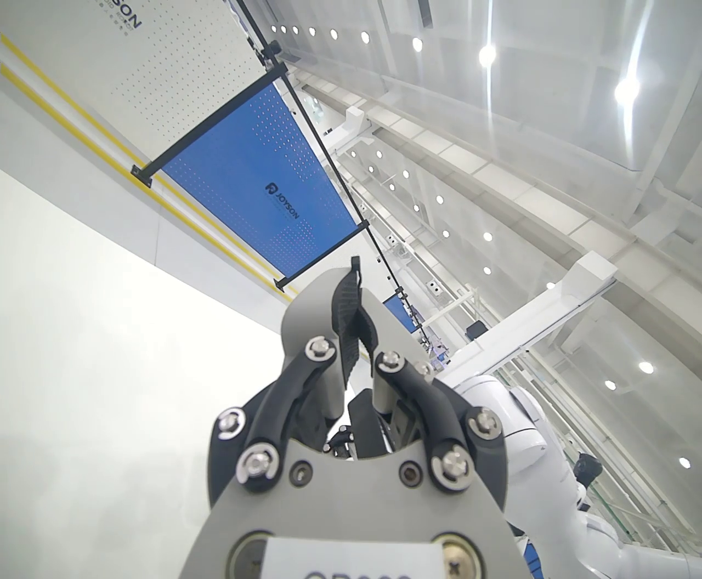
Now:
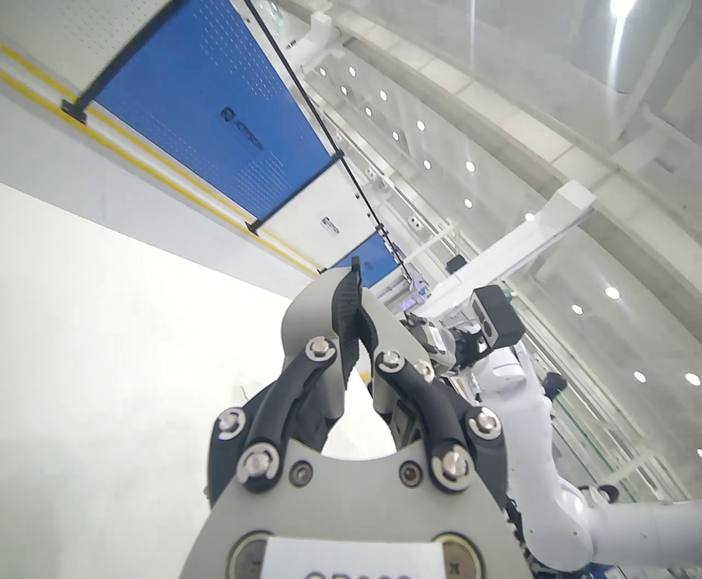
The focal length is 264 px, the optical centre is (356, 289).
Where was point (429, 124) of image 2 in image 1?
[447, 199]
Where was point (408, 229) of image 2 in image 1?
[427, 293]
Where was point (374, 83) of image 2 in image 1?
[398, 164]
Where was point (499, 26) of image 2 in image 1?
[511, 116]
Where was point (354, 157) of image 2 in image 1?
[377, 225]
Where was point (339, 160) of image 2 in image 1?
[364, 228]
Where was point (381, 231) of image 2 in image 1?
[401, 294]
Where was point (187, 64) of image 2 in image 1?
[242, 147]
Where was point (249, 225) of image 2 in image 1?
[277, 281]
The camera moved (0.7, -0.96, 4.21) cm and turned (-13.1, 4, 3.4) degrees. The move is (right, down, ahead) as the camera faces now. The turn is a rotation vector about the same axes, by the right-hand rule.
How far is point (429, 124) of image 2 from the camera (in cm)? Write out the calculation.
In image 1: (447, 199)
Lens distortion: small
Without the rotation = (447, 199) rotated by (13.1, -4, -3.4) degrees = (428, 122)
Shift in y = 122 - 124 = -2 px, too small to triangulate
Depth by eye ≈ 474.1 cm
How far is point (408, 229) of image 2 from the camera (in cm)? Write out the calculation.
In image 1: (427, 293)
Lens distortion: small
Without the rotation = (427, 293) rotated by (13.1, -4, -3.4) degrees = (407, 228)
Shift in x = 407 - 408 = -1 px, too small to triangulate
Depth by eye ≈ 580.7 cm
